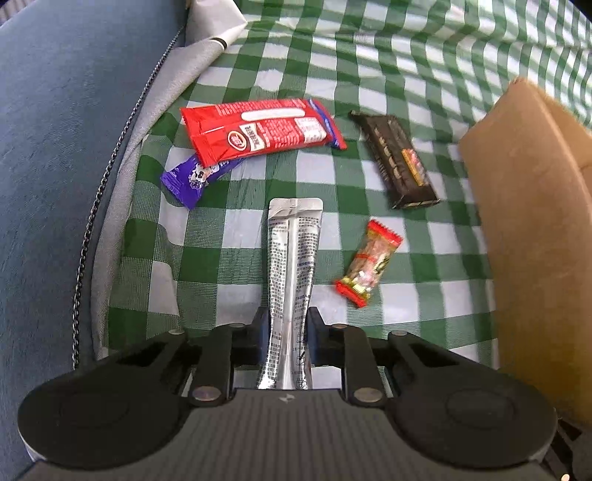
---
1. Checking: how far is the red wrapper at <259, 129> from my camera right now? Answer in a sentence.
The camera is separated from the red wrapper at <259, 129> by 0.198 m.
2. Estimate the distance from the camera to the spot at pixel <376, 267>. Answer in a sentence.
Looking through the camera, the spot at pixel <376, 267> is about 0.194 m away.
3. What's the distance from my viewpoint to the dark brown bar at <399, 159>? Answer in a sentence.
The range from the camera to the dark brown bar at <399, 159> is 0.231 m.
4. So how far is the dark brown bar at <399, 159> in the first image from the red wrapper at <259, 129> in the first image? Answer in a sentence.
Going straight from the dark brown bar at <399, 159> in the first image to the red wrapper at <259, 129> in the first image covers 0.130 m.
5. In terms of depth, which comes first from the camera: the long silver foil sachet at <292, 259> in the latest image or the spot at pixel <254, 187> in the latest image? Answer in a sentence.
When the long silver foil sachet at <292, 259> in the latest image and the spot at pixel <254, 187> in the latest image are compared by distance to the camera, the closer is the long silver foil sachet at <292, 259> in the latest image.
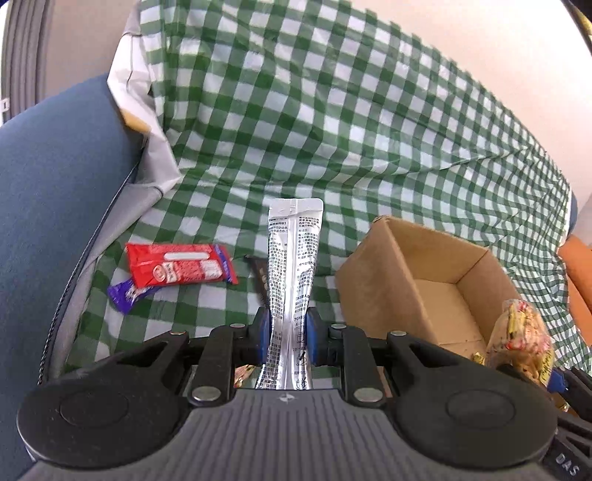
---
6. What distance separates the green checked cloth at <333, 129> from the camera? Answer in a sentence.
The camera sees the green checked cloth at <333, 129> at a depth of 0.492 m.
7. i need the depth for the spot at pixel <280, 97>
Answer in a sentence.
The spot at pixel <280, 97> is at a depth of 0.424 m.
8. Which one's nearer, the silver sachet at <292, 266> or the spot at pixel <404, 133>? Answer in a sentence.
Between the silver sachet at <292, 266> and the spot at pixel <404, 133>, the one more in the foreground is the silver sachet at <292, 266>.
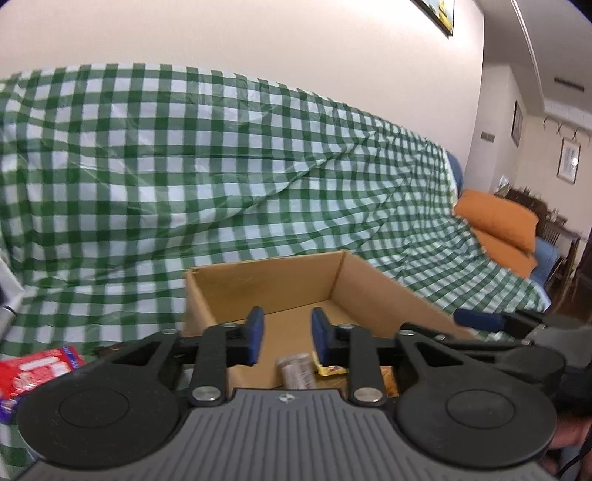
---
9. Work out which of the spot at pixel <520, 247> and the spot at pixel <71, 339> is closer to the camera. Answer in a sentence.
Comparing how far the spot at pixel <520, 247> and the spot at pixel <71, 339> are from the camera, the nearer is the spot at pixel <71, 339>.
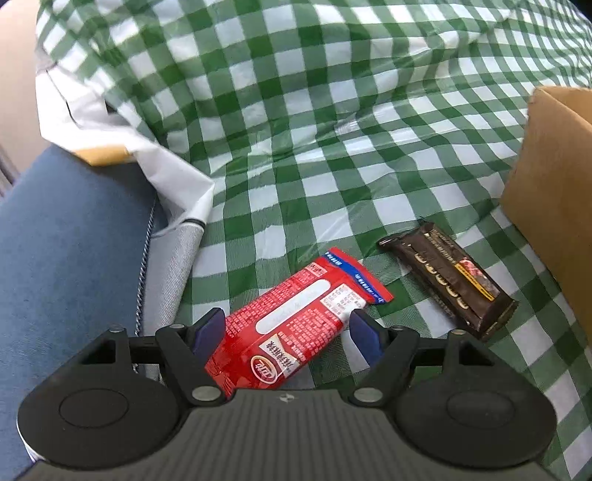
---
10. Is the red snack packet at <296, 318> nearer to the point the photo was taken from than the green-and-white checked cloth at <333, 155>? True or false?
True
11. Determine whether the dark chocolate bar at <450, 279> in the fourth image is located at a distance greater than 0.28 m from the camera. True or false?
False
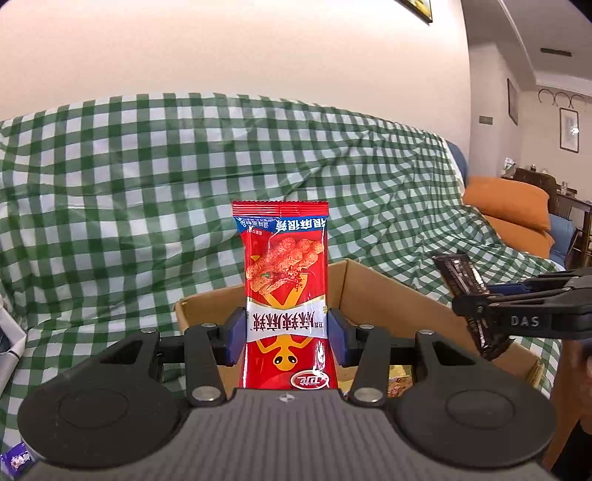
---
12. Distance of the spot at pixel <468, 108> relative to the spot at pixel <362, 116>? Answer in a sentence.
distance from the spot at pixel <362, 116> to the spot at pixel <468, 108> is roughly 1.408 m
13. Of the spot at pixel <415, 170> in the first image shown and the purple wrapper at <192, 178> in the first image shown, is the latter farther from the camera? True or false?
False
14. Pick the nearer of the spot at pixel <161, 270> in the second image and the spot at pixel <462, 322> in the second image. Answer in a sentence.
Of the spot at pixel <161, 270> in the second image and the spot at pixel <462, 322> in the second image, the one in front from the camera's view is the spot at pixel <161, 270> in the second image.
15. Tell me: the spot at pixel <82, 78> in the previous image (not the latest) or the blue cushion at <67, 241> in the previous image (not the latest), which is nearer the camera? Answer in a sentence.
Comparing the spot at pixel <82, 78> in the previous image (not the latest) and the blue cushion at <67, 241> in the previous image (not the latest), the smaller distance from the camera belongs to the blue cushion at <67, 241> in the previous image (not the latest).
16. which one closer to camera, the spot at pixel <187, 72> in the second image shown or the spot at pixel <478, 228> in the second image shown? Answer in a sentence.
Checking the spot at pixel <187, 72> in the second image shown against the spot at pixel <478, 228> in the second image shown, the one with less depth is the spot at pixel <187, 72> in the second image shown.
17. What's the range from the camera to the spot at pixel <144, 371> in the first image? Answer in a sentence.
The spot at pixel <144, 371> in the first image is at a depth of 0.065 m.
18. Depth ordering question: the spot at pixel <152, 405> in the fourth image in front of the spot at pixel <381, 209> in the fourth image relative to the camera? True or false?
True
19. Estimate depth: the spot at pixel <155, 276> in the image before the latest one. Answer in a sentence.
Relative to the camera, the spot at pixel <155, 276> in the image before the latest one sits at a depth of 0.218 m.
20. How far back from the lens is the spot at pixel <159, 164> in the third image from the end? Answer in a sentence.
The depth at the spot at pixel <159, 164> in the third image from the end is 0.488 m.
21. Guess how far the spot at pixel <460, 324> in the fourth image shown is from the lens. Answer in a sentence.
The distance from the camera to the spot at pixel <460, 324> in the fourth image shown is 0.163 m.
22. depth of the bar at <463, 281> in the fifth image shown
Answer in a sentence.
The range from the camera to the bar at <463, 281> in the fifth image shown is 0.213 m.
